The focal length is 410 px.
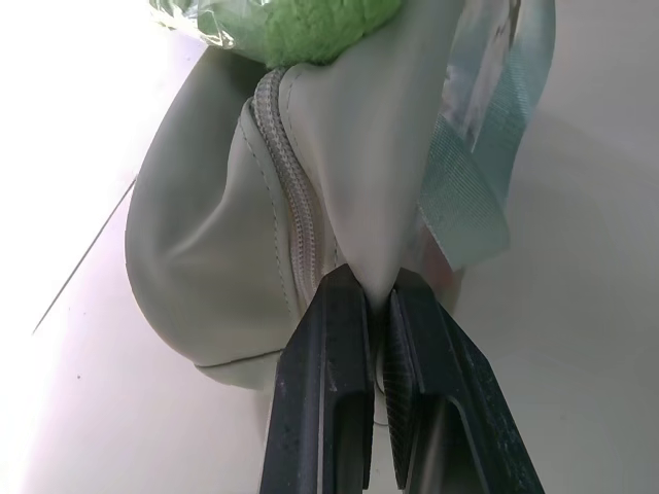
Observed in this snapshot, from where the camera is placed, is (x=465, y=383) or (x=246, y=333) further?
(x=246, y=333)

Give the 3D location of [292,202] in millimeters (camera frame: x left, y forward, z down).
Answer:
(9, 103, -11)

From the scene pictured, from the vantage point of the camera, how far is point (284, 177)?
101 millimetres

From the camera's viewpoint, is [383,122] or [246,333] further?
[246,333]

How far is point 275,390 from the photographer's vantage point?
6.3 centimetres

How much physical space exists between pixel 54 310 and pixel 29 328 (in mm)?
18

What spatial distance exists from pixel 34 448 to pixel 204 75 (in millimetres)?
225

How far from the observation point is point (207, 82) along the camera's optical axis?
0.392ft

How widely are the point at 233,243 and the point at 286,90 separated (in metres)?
0.04

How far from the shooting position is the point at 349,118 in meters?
0.09

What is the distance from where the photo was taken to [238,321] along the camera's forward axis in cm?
12.1

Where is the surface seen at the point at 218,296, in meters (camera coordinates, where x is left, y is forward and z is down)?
(0.032, 0.116, 0.014)

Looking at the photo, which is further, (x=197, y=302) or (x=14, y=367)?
(x=14, y=367)

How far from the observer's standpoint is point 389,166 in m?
0.08

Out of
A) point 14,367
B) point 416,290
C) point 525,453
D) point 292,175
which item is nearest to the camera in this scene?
point 525,453

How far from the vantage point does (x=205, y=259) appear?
0.363ft

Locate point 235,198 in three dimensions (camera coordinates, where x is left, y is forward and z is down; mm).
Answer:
(24, 105, -13)

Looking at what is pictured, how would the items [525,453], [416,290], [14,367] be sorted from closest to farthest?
[525,453], [416,290], [14,367]

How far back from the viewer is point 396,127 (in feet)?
0.27

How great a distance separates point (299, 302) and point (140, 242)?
48 mm

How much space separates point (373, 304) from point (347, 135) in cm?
3.6

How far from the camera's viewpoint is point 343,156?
87 mm
